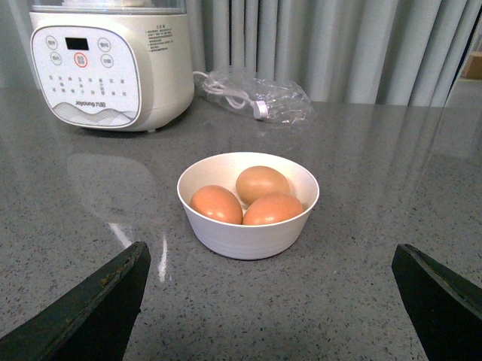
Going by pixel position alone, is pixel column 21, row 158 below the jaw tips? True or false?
False.
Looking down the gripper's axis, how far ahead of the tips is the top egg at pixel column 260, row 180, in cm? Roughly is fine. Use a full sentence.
In the pointing direction, the distance still to close between the jaws and the top egg at pixel column 260, row 180 is 16 cm.
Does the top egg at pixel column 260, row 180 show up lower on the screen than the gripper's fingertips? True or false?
False.
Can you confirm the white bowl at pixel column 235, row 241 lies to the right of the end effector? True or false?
false
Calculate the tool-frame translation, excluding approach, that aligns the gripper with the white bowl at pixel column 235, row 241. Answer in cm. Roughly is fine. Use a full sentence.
In the gripper's frame, pointing the fingers straight at the white bowl at pixel column 235, row 241 calls for a shift of 1 cm left and 8 cm down.
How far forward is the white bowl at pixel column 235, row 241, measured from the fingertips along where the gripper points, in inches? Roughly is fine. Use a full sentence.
Moving straight along its axis, the tool tip reaches the level of the white bowl at pixel column 235, row 241 after 4 in.
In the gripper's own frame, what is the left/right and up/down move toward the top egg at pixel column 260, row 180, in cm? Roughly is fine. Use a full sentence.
The alignment correction needed for the top egg at pixel column 260, row 180 in the end effector's frame is 1 cm right and 6 cm down.
